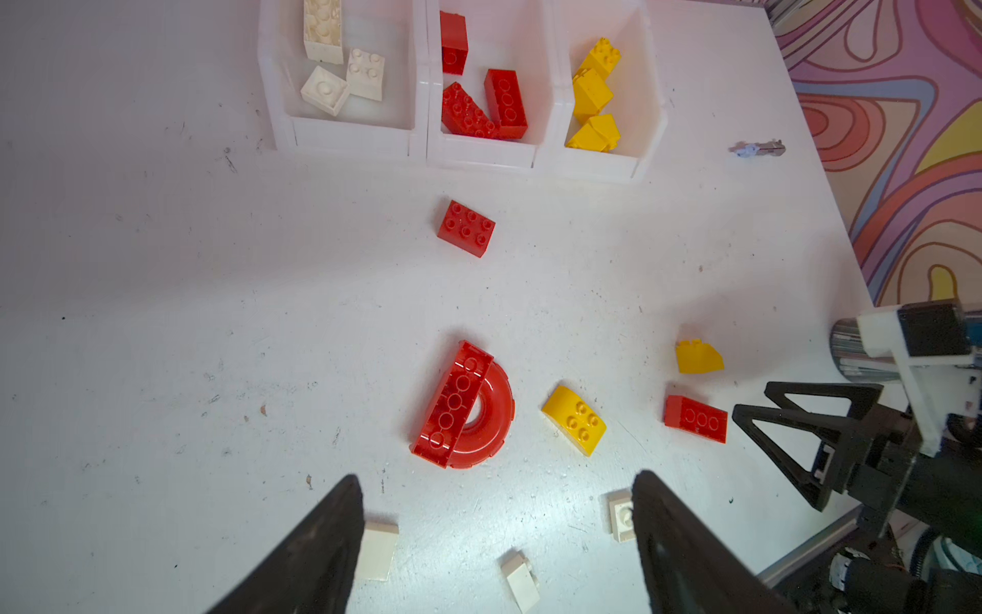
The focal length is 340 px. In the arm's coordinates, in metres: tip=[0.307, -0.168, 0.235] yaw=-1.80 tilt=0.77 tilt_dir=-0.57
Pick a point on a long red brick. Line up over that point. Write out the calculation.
Long red brick: pixel (695, 420)
Where the gripper would land: (413, 426)
Gap right in the picture ≈ 0.289 m
Gap up in the picture ≈ 0.000 m
Picture right, in the arm's axes = (cos(yaw), sin(yaw)) = (cos(-1.80), sin(-1.80)) = (-0.227, -0.974)
Picture up, in the arm's axes = (-sin(yaw), cos(yaw)) = (0.974, -0.227)
Move = gap right × picture right + gap up × picture up = 0.289 × (-0.227, -0.974) + 0.000 × (0.974, -0.227) = (-0.066, -0.281) m
Goal = tip + move = (0.307, -0.168) + (-0.066, -0.281) = (0.241, -0.449) m
Length of the move = √((-0.066)² + (-0.281)²) = 0.289 m
Lined up already (within 0.02 m)? 0.289 ≥ 0.02, so no
